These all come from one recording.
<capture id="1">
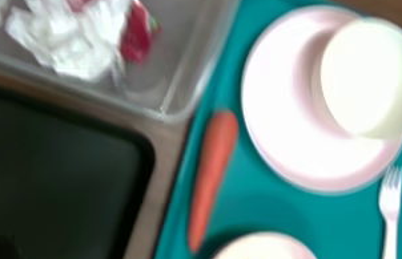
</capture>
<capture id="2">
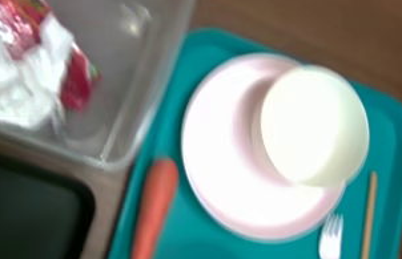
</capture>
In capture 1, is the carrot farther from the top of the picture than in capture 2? no
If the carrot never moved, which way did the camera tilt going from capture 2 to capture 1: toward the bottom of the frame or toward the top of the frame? toward the bottom of the frame
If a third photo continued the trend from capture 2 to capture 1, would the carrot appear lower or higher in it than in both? higher
